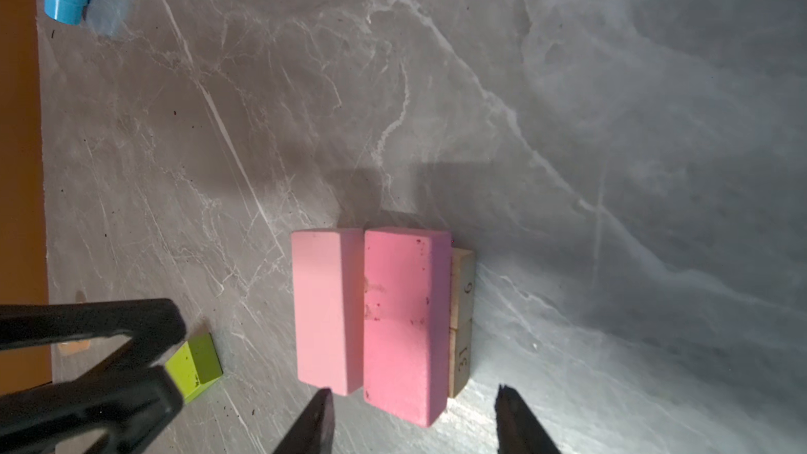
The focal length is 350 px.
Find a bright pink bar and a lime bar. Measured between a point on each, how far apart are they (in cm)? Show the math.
Bright pink bar: at (408, 255), depth ≈ 11.6 cm
Lime bar: at (193, 367), depth ≈ 22.7 cm
Gap in the image plane ≈ 16.6 cm
Depth gap = 22.7 - 11.6 = 11.1 cm
Straight-line distance = √(gap in the image plane² + depth gap²) = √(16.6² + 11.1²) = 20.0 cm
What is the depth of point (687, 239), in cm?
9.9
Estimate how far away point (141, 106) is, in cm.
28.5
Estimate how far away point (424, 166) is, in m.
0.144
